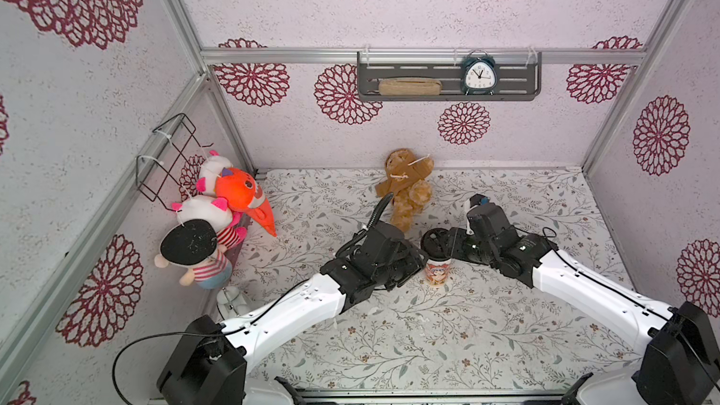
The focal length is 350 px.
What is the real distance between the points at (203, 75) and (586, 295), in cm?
103.2
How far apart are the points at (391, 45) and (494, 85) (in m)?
0.291
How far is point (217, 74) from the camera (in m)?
0.998
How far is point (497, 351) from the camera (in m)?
0.854
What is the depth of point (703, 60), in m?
0.794
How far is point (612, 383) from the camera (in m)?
0.567
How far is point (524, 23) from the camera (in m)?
0.900
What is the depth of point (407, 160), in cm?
113.0
